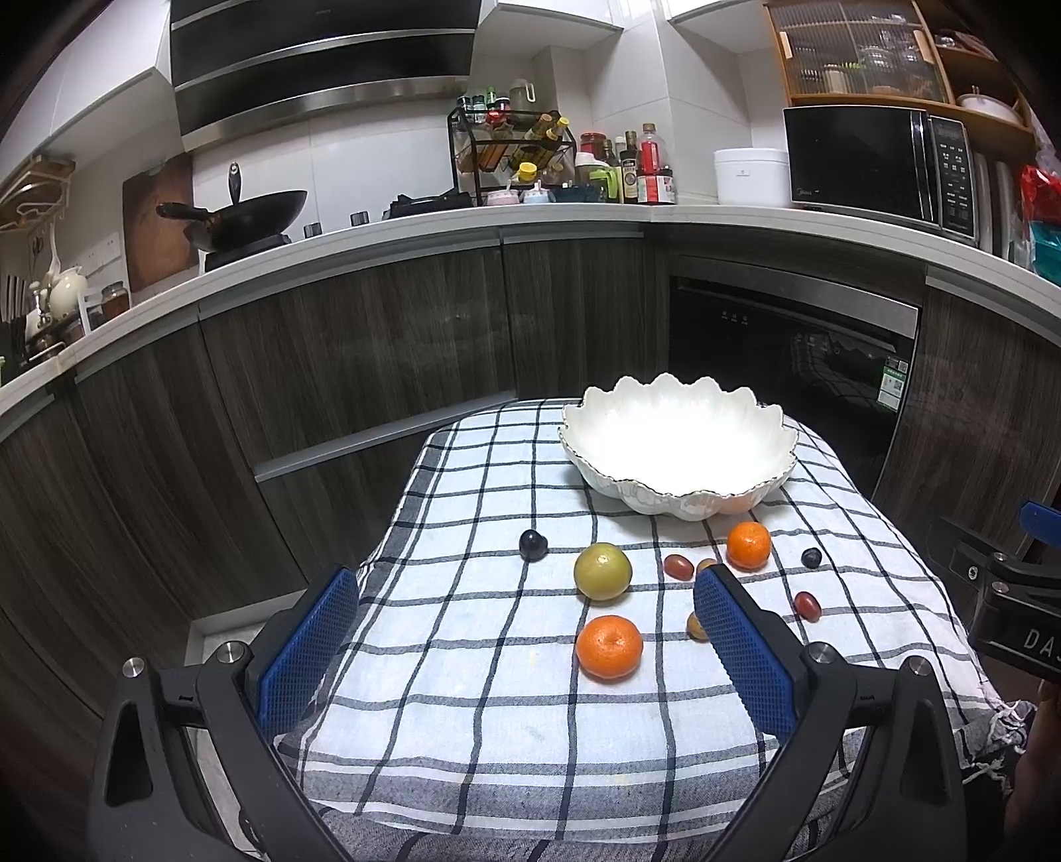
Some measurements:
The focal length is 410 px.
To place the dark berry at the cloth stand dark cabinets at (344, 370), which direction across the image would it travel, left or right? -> left
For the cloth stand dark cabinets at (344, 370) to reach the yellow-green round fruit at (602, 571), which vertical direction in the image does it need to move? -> down
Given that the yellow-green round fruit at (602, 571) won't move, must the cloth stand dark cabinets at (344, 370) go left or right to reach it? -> right
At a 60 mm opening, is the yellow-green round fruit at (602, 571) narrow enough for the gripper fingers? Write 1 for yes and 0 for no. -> 1
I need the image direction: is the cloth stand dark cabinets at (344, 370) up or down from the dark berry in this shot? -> up
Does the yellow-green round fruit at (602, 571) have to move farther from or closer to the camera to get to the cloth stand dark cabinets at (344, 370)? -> farther
